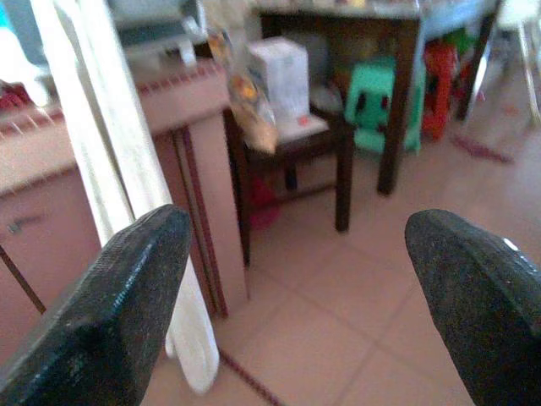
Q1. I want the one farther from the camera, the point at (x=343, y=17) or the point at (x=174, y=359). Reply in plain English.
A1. From the camera's viewpoint, the farther of the point at (x=343, y=17) and the point at (x=174, y=359) is the point at (x=343, y=17).

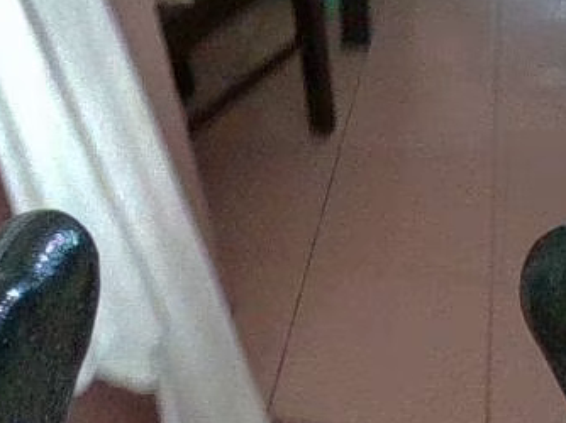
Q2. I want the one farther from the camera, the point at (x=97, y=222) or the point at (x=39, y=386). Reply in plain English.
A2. From the camera's viewpoint, the farther of the point at (x=97, y=222) and the point at (x=39, y=386) is the point at (x=97, y=222).

